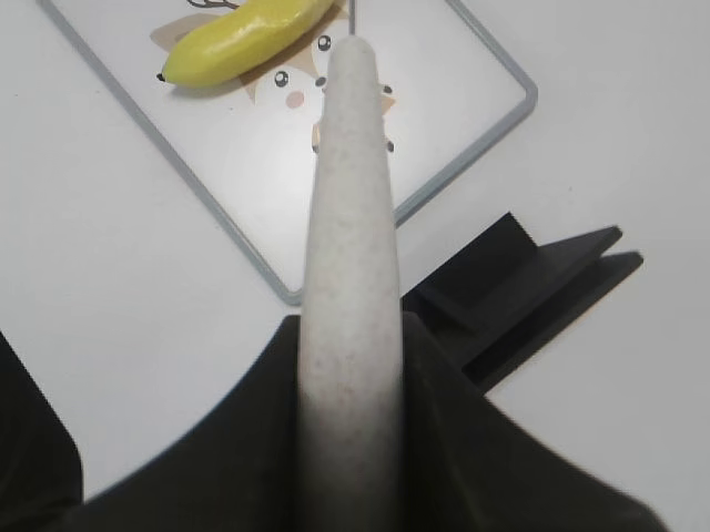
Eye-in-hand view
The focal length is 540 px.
At what distance from the camera does the surface at (77, 328) appear?
Answer: 36.4 cm
At what distance from the camera does the surface at (359, 440) appear?
Answer: 8.7 cm
At what distance from the camera does the surface at (561, 476) appear?
Answer: 6.4 cm
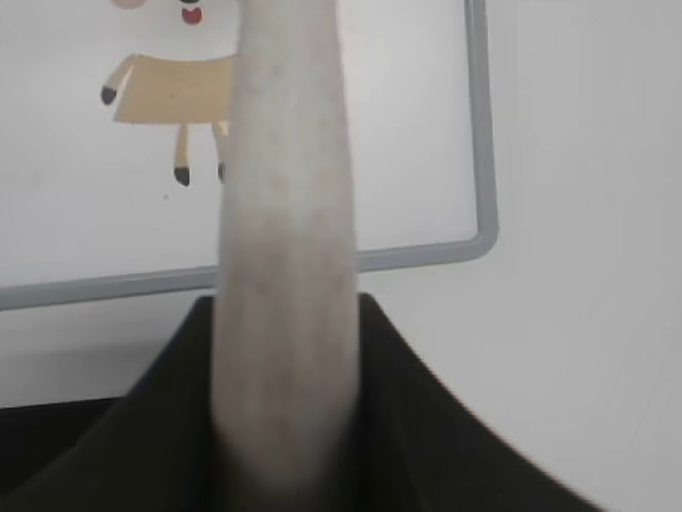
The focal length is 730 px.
At what distance from the camera does the surface at (427, 305) appear?
Answer: 28.6 cm
At what distance from the camera does the surface at (251, 409) appear?
Answer: 8.5 cm
At what distance from the camera does the surface at (190, 157) appear?
Answer: 26.0 cm
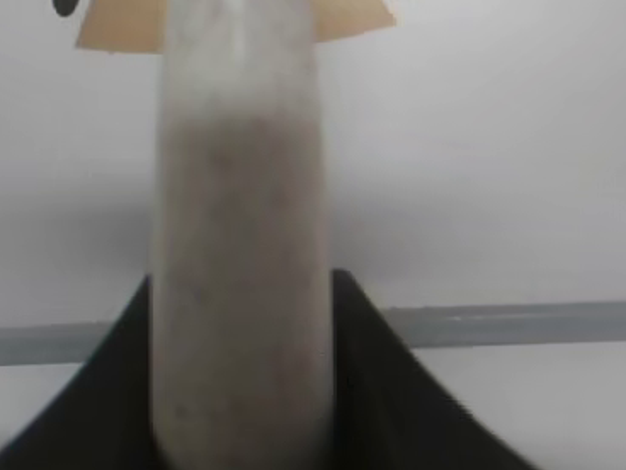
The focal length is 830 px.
At what distance from the camera does the surface at (94, 160) appear?
Answer: 16.2 cm
At what distance from the camera does the surface at (38, 441) appear?
Answer: 7.9 cm
At what distance from the camera does the surface at (48, 227) appear?
Answer: 16.6 cm
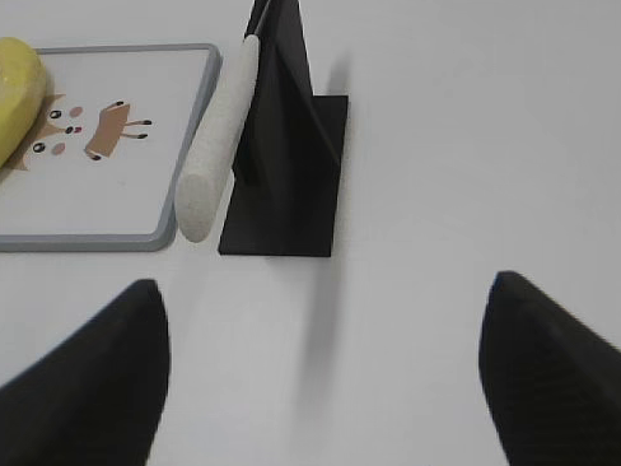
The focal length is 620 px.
At what distance from the camera does the surface at (309, 4) appear?
Answer: 58.4 cm
At what distance from the camera does the surface at (416, 260) appear?
Answer: 40.7 cm
At what distance from the camera does the surface at (270, 40) appear?
Answer: 36.6 cm
